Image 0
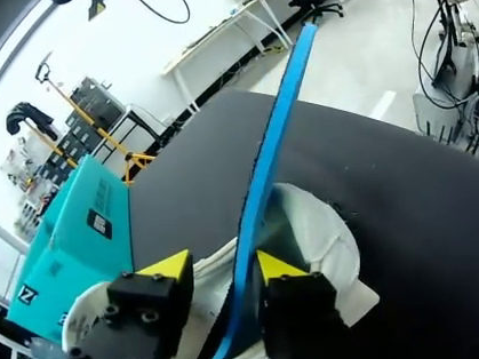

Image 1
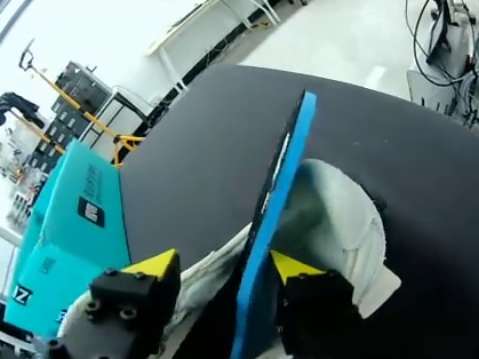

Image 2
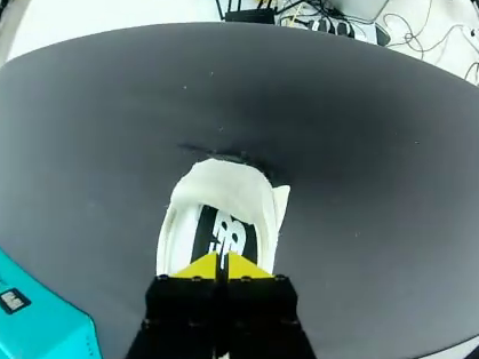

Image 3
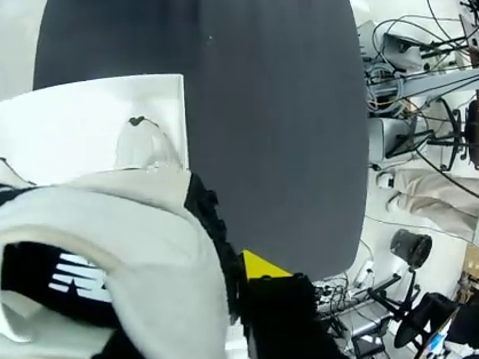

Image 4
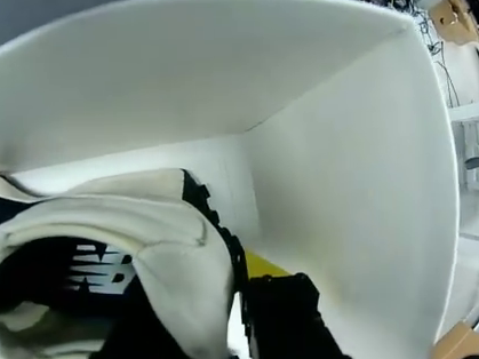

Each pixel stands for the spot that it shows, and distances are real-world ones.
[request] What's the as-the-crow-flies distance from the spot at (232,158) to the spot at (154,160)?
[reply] 0.05 m.
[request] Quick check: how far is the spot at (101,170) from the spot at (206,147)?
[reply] 0.08 m.
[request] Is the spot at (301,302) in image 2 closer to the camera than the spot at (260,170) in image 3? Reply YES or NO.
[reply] YES.
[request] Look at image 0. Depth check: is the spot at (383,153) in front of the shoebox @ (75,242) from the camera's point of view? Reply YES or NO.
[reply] YES.
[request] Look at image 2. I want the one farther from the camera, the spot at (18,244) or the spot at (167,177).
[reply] The spot at (18,244).
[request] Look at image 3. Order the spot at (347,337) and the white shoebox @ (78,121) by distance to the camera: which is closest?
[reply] The white shoebox @ (78,121).
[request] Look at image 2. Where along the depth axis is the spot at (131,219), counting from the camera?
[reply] 0.25 m.
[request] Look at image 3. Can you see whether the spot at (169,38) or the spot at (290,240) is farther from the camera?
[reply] The spot at (290,240).
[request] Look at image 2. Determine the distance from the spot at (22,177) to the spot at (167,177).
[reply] 0.28 m.
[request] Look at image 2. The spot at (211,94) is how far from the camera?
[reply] 0.23 m.
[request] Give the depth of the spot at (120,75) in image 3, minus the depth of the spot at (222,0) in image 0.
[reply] -2.20 m.
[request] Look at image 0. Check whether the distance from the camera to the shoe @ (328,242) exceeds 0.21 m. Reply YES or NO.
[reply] NO.
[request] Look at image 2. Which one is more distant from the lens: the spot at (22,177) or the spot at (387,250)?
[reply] The spot at (22,177).
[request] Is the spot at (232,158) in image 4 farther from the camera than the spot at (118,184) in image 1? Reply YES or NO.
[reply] NO.
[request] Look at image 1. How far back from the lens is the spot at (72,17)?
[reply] 1.79 m.
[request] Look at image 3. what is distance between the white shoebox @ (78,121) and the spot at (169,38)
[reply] 0.22 m.
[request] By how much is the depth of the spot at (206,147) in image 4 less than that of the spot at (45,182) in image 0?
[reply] 2.28 m.
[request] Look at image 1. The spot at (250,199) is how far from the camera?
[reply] 0.28 m.
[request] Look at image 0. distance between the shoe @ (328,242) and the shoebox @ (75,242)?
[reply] 0.35 m.
